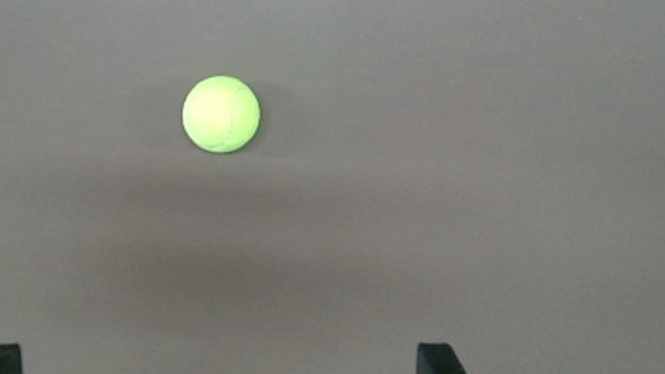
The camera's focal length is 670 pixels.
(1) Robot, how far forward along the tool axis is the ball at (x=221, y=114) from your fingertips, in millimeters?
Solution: Still 398 mm.
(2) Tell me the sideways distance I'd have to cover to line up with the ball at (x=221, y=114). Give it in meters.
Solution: That's 0.026 m left.
